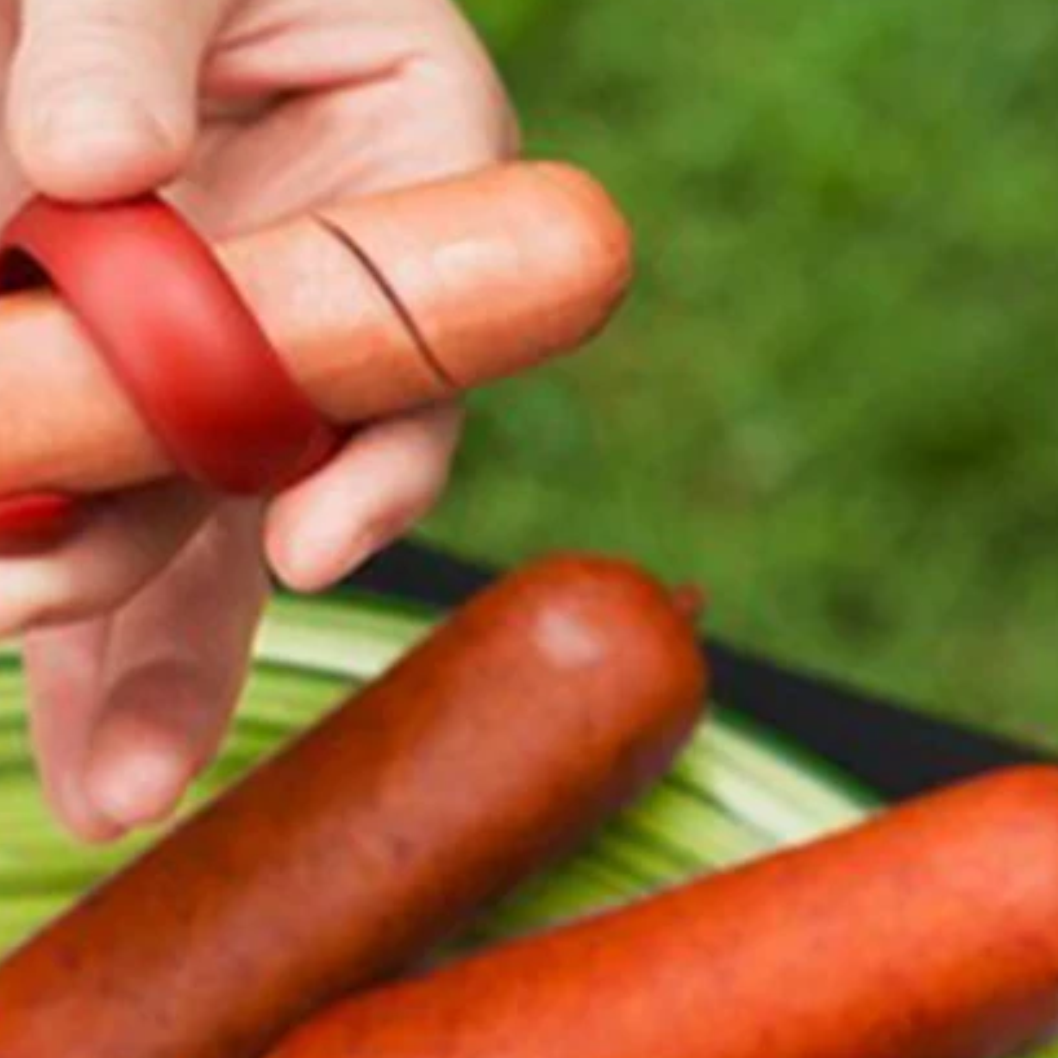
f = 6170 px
Prompt: For this image, determine the depth of the red hot dog cutter ring. Answer in centimetres.
Response: As far as I can tell, the red hot dog cutter ring is 64.3cm from the camera.

Prompt: Let me know the depth of the browned sausage at 71,410. Answer in centimetres.
Response: The browned sausage at 71,410 has a depth from the camera of 64.8cm.

Prompt: From where this photo was taken, how far away is the grilled sausage at 316,875 in centimetres?
Response: From where the picture was taken, the grilled sausage at 316,875 is about 72.5cm away.

Prompt: Calculate the distance from the red hot dog cutter ring at 153,358 to the grilled sausage at 316,875. Answer in centimetres.
Response: A string stretched from the red hot dog cutter ring at 153,358 to the grilled sausage at 316,875 would measure 10.4cm.

Prompt: Depth estimate for the surface at 334,766, please. Answer in centimetres.
Response: Seen from the camera, the surface at 334,766 lies at a depth of 73.3cm.

Prompt: Along the viewing direction, how far away is the surface at 746,973 in centimetres?
Response: The camera sees the surface at 746,973 at a depth of 71.4cm.

